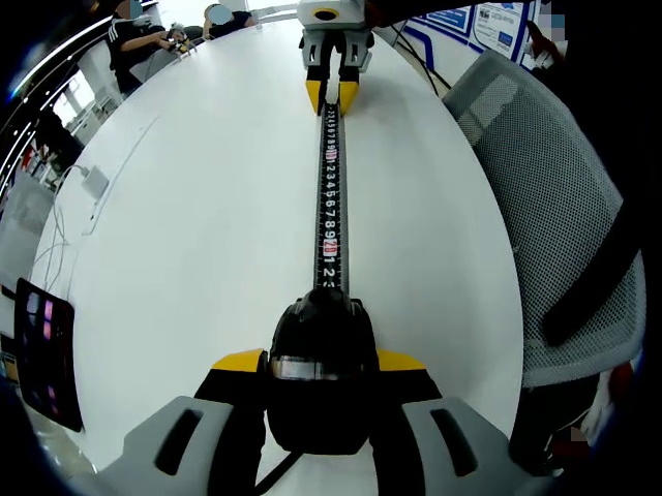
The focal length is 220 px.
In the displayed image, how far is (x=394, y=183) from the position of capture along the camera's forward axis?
0.678ft

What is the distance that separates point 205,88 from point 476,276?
0.614 meters

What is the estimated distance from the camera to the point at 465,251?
18.3cm

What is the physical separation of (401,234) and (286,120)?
0.212 meters

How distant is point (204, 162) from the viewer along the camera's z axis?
0.231 meters

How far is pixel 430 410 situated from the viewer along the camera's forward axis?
53 millimetres

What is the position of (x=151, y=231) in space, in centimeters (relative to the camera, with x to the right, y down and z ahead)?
(-20.3, -2.2, 19.5)

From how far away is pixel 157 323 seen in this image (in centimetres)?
15.5

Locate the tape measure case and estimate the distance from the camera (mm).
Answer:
[320,376], 72 mm

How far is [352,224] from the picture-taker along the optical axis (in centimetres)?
19.0

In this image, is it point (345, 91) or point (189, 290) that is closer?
point (189, 290)

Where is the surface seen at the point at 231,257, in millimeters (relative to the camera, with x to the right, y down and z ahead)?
(-83, 6, 179)

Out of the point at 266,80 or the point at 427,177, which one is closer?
the point at 427,177

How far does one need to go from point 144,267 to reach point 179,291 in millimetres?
67

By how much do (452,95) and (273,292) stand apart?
405mm

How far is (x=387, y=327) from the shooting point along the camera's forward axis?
0.162 metres

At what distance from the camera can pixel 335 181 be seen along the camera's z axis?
0.204 m
